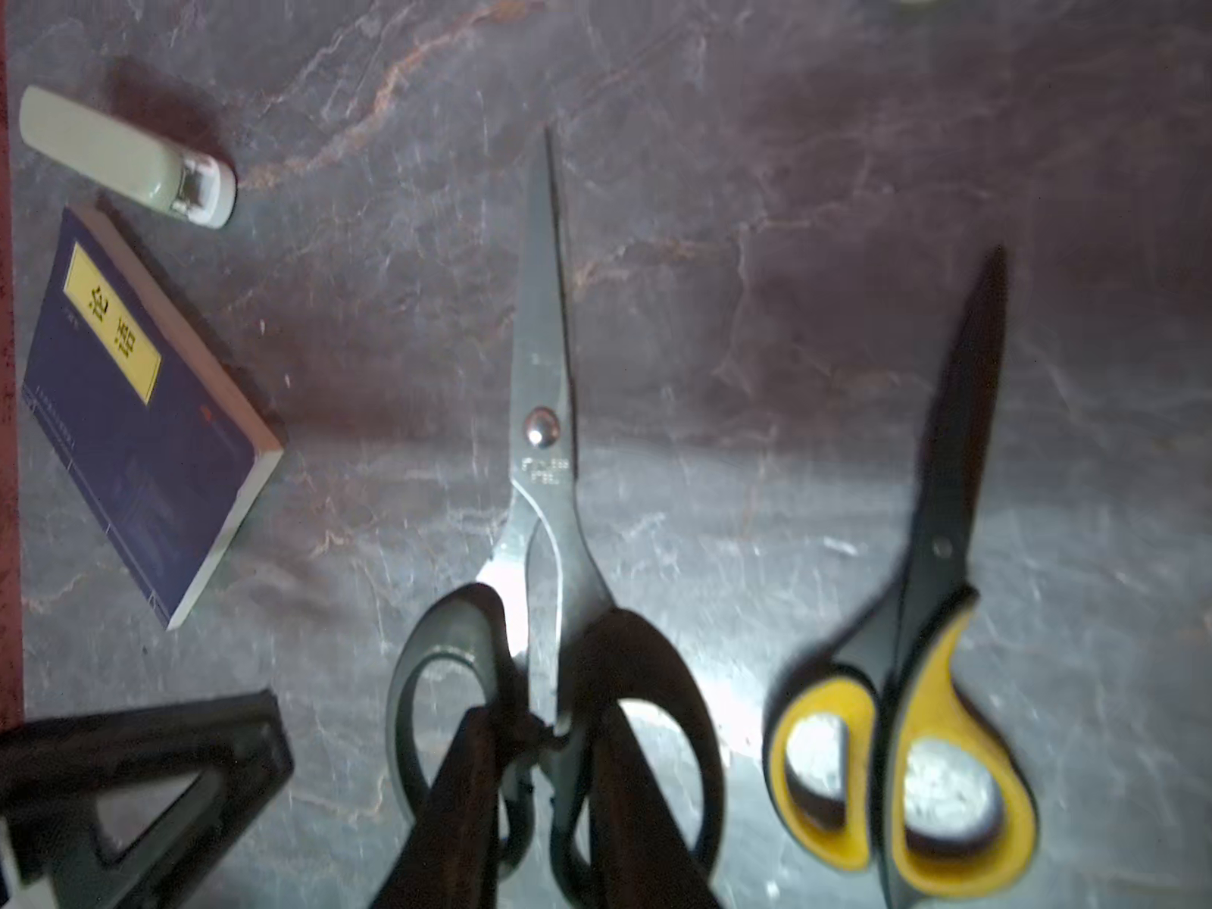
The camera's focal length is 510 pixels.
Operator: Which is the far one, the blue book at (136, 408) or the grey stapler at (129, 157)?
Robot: blue book
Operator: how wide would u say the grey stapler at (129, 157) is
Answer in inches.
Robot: 1.1
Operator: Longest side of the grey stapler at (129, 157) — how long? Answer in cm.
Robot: 10.6
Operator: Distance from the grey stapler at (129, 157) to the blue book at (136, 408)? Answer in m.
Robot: 0.118
